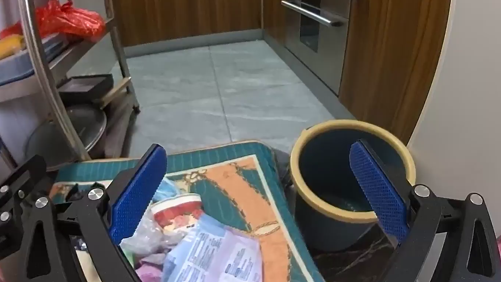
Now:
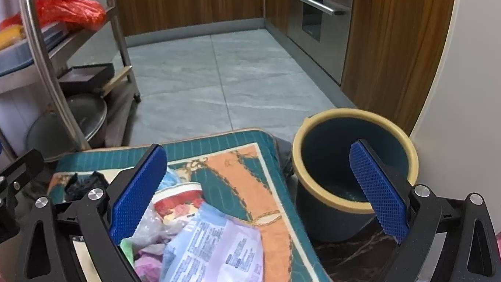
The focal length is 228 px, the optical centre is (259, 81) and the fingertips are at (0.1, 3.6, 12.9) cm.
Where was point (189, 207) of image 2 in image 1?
[189, 218]
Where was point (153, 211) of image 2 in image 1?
[153, 221]
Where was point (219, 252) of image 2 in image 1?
[218, 261]
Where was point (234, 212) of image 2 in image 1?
[233, 223]
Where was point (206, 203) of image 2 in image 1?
[205, 214]
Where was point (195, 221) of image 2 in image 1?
[195, 232]
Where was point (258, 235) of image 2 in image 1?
[257, 245]
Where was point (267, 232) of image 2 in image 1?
[265, 242]
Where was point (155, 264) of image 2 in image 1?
[155, 273]
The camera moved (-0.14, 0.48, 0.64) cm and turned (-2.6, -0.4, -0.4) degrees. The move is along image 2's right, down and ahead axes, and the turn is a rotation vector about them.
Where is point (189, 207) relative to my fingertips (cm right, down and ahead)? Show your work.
In image 1: (189, 218)
Lens distortion: too large to triangulate
Depth by eye ≈ 30.1 cm
Right of the camera ≈ -10.8 cm
Down from the camera ≈ 19.5 cm
Offset = (right, down, depth) - fingertips = (-10.8, 19.5, 30.1) - (0.1, 3.6, 12.9) = (-10.9, 15.9, 17.2) cm
Between the fingers? no
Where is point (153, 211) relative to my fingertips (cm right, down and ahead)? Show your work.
In image 1: (153, 221)
Lens distortion: too large to triangulate
Depth by eye ≈ 27.1 cm
Right of the camera ≈ -15.7 cm
Down from the camera ≈ 19.3 cm
Offset = (right, down, depth) - fingertips = (-15.7, 19.3, 27.1) - (0.1, 3.6, 12.9) = (-15.8, 15.7, 14.2) cm
Between the fingers? no
